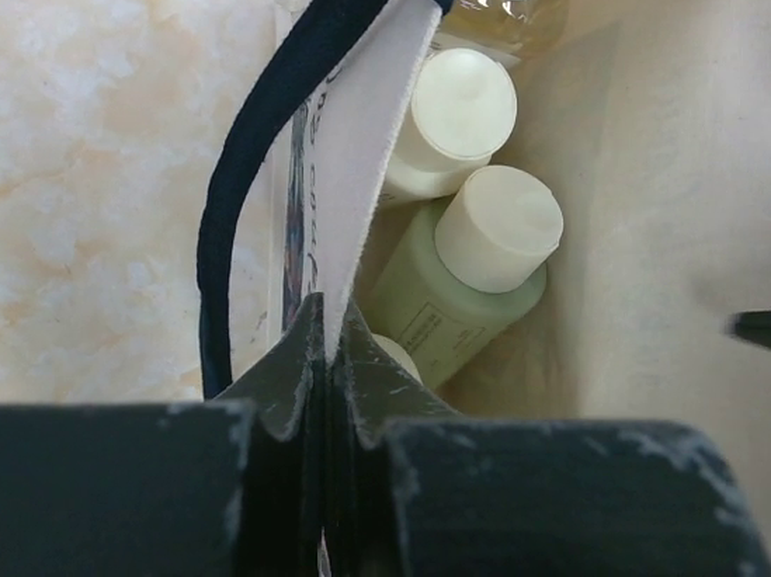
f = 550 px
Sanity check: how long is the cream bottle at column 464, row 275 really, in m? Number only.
0.106
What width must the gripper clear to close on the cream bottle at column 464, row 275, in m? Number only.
0.065
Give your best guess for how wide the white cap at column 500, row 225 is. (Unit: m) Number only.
0.043
